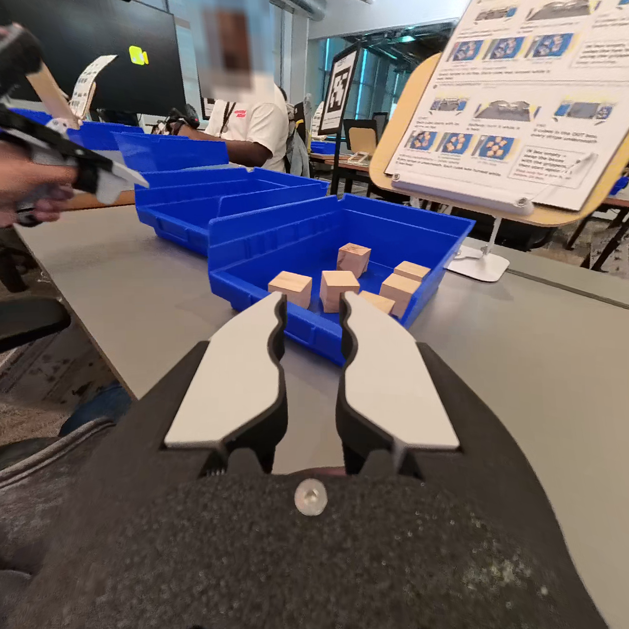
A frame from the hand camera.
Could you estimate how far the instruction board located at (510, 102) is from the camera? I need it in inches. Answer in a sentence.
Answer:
It's about 15.3 inches away.
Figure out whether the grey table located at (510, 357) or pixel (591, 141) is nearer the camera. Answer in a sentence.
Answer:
I'd say the grey table located at (510, 357).
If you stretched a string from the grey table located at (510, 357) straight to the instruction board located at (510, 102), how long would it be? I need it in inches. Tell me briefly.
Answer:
Looks like 14.9 inches.
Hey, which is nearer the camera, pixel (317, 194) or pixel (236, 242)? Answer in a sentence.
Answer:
That's pixel (236, 242).
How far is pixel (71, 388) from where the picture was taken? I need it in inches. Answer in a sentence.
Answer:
That's 22.8 inches.
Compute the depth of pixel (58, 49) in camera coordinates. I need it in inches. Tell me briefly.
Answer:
Close to 98.9 inches.
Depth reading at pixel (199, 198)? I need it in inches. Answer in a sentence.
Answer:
That's 21.0 inches.
